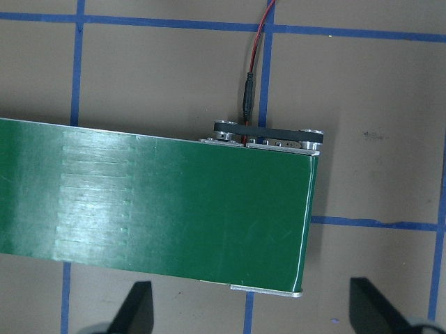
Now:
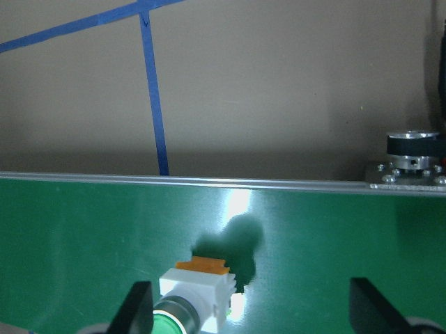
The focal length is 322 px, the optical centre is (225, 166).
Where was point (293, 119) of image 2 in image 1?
[168, 110]
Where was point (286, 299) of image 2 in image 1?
[149, 204]
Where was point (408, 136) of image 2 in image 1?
[223, 121]
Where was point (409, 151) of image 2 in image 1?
[223, 129]
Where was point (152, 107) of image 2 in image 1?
[72, 86]
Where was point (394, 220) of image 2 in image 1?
[209, 158]
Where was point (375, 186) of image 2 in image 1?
[202, 140]
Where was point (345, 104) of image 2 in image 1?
[198, 106]
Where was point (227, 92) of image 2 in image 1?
[129, 86]
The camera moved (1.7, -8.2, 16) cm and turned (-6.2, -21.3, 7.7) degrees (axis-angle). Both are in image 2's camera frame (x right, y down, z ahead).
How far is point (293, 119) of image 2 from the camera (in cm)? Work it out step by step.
Same point in image 1: (168, 110)
Lens distortion: small
With the camera's turn undone = (168, 110) rotated by (6.2, 21.3, -7.7) degrees = (279, 73)
Shift in y = 73 - 119 = -46 px
Pixels from centre = 73 - 166 = -93 px
Depth = (focal length · move down - pixels from centre · move ahead) / shift = (322 · (-8.2) - (-93) · 16) / (-46) = (-2640.4 - (-1488)) / (-46) = -1152.4 / (-46) = 25.1 cm
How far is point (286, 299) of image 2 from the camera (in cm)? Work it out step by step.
Same point in image 1: (149, 204)
Lens distortion: small
With the camera's turn undone = (149, 204) rotated by (6.2, 21.3, -7.7) degrees = (274, 170)
Shift in y = 170 - 299 = -129 px
Pixels from centre = 170 - 166 = 4 px
Depth = (focal length · move down - pixels from centre · move ahead) / shift = (322 · (-8.2) - 4 · 16) / (-129) = (-2640.4 - 64) / (-129) = -2704.4 / (-129) = 21.0 cm
